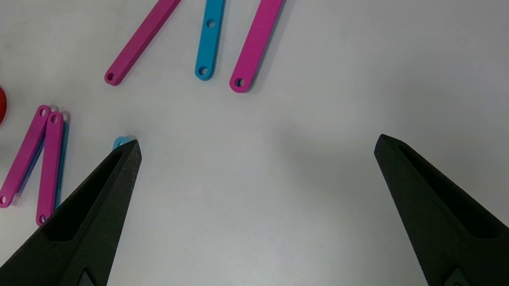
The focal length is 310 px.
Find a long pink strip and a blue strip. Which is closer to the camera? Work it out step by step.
Long pink strip: at (32, 140), depth ≈ 35.3 cm
Blue strip: at (208, 61), depth ≈ 30.6 cm
Comparison: 30.6 < 35.3
Closer to the camera: blue strip
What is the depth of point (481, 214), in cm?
8.3
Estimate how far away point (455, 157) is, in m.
0.242
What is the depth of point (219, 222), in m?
0.288
